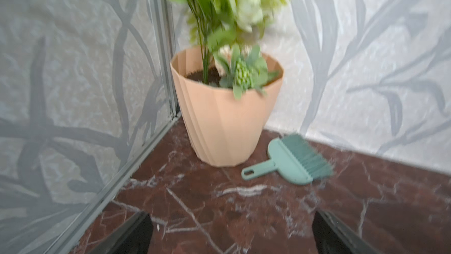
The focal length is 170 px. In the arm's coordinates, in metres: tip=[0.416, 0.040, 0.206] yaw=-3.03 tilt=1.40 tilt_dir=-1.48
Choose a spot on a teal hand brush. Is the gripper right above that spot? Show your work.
Teal hand brush: pixel (296, 160)
Where the gripper would land: below the image
Error right in the image: about 0.164 m
Error up in the image: about 0.212 m
Image right, in the arm's axes = (cos(yaw), sin(yaw)) = (cos(-3.03), sin(-3.03)) = (-0.994, -0.111)
Image up, in the arm's axes = (-sin(yaw), cos(yaw)) = (0.111, -0.994)
Move = error right * image right + error up * image up = 0.164 * (-0.994, -0.111) + 0.212 * (0.111, -0.994) = (-0.139, -0.229) m
Goal = tip + move = (0.416, 0.040) + (-0.139, -0.229) = (0.277, -0.189) m
Distance to move = sqrt((-0.139)^2 + (-0.229)^2) = 0.268 m
Lined up (within 0.02 m)? 0.268 >= 0.02, so no
